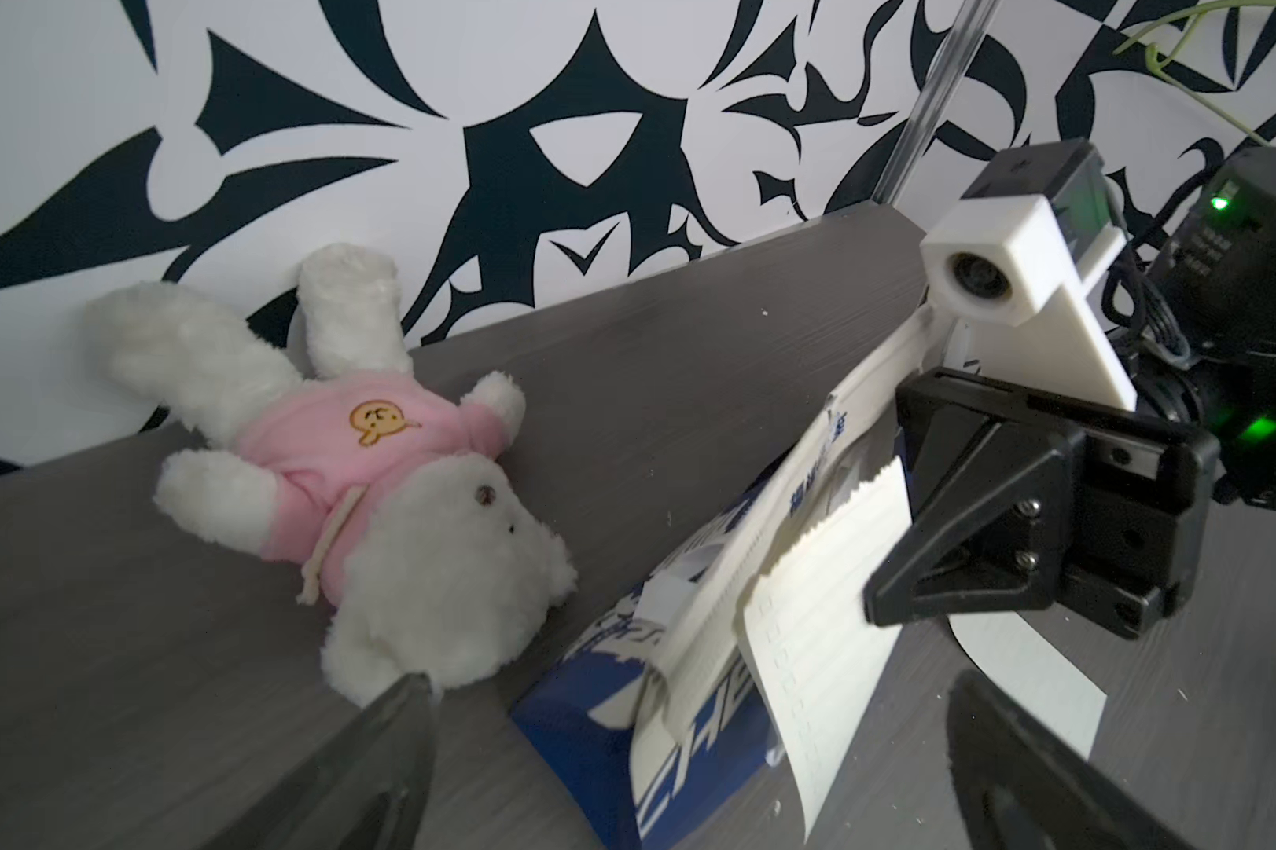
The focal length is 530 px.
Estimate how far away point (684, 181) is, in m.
0.60
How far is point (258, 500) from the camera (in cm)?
27.6
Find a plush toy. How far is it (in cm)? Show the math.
Position in the image: (345, 477)
Edge pixels: (180, 285), (528, 642)
Span in pixels = √((528 − 180)² + (642 − 285)²) = 499 px
Physical span ≈ 30.4 cm
Depth = focal length × physical span / span in pixels = 530 × 30.4 / 499 = 32.3 cm
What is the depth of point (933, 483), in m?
0.18
